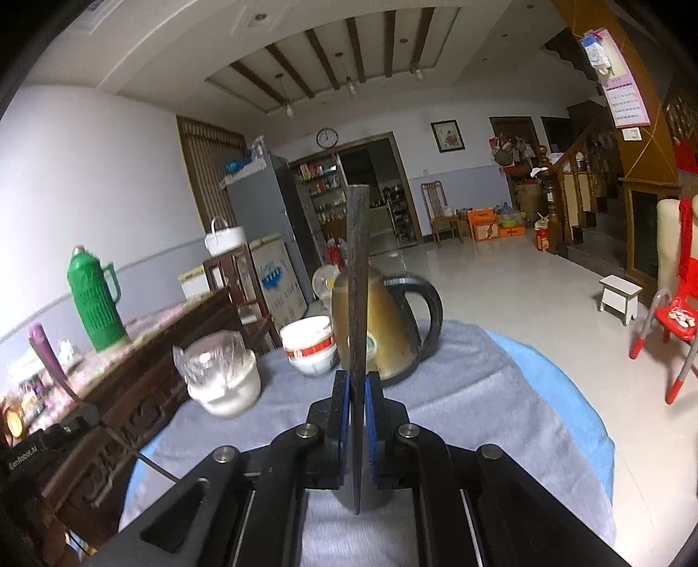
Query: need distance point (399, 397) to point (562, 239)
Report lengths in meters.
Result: Roughly 3.05 metres.
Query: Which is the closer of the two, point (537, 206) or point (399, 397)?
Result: Point (399, 397).
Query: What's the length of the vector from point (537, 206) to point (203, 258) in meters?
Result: Around 4.78 metres, point to point.
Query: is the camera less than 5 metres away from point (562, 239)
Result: yep
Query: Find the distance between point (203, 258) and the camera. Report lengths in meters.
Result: It's 2.16 metres away.
